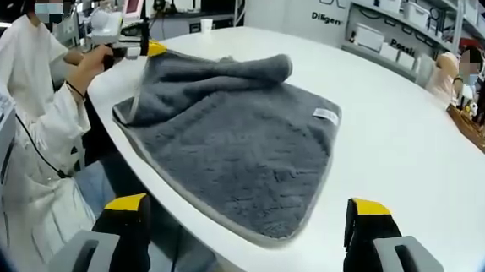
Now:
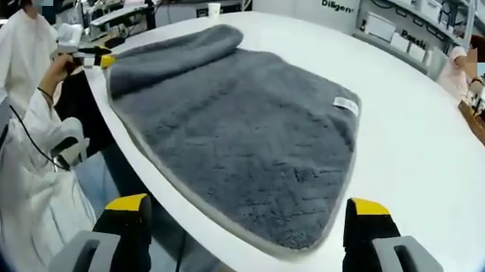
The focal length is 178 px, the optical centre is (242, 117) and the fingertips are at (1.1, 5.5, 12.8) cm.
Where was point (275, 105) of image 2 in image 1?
[259, 117]
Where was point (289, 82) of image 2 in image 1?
[273, 96]
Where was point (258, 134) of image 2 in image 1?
[243, 142]
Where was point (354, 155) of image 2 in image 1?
[330, 159]
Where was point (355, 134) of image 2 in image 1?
[332, 141]
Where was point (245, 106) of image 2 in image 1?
[232, 118]
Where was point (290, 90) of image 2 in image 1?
[273, 104]
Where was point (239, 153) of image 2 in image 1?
[226, 158]
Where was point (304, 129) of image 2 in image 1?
[284, 138]
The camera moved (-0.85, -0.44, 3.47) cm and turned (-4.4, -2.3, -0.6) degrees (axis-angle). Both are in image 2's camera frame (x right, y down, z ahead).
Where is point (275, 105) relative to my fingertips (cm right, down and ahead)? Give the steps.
In image 1: (259, 117)
Lens distortion: small
Without the rotation = (259, 117) rotated by (4.4, 2.3, 0.6) degrees = (266, 103)
Disparity in x = 266 − 275 = -9 px, too small to triangulate
Depth ≈ 26.0 cm
Right of the camera = (x − centre x) × depth / focal length = (275 − 242) × 26.0 / 178 = 4.8 cm
Down from the camera = (y − centre y) × depth / focal length = (105 − 117) × 26.0 / 178 = -1.8 cm
From the fingertips = (right, down, depth) − fingertips = (4.8, -1.8, 26.0) − (1.1, 5.5, 12.8) = (3.7, -7.3, 13.2) cm
Between the fingers? no
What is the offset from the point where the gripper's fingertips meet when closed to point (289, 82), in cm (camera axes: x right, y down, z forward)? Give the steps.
In image 1: (273, 96)
Lens distortion: small
Without the rotation = (273, 96) rotated by (4.4, 2.3, 0.6) degrees = (281, 82)
Disparity in x = 281 − 289 = -8 px, too small to triangulate
Depth ≈ 31.6 cm
Right of the camera ≈ 8.7 cm
Down from the camera ≈ -6.4 cm
From the fingertips = (right, down, depth) − fingertips = (8.7, -6.4, 31.6) − (1.1, 5.5, 12.8) = (7.6, -11.9, 18.8) cm
Between the fingers? no
